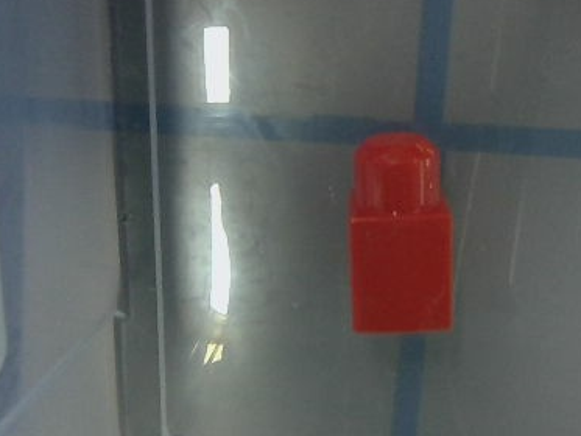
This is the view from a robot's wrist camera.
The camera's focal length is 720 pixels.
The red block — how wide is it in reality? 3.2 cm
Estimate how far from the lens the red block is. 22.2 cm
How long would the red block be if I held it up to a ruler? 6.4 cm
